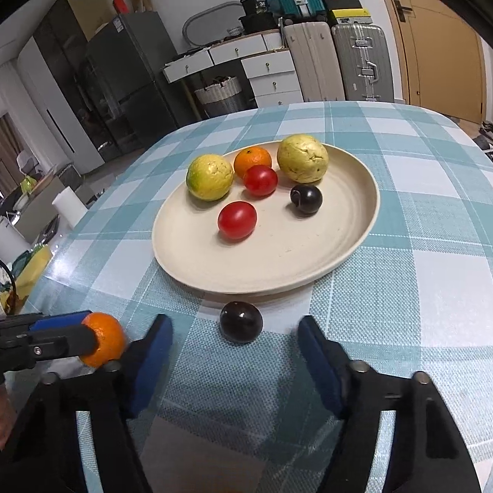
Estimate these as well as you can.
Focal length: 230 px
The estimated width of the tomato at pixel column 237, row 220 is 3.1 cm.
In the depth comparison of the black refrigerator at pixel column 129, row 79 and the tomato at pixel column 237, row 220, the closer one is the tomato.
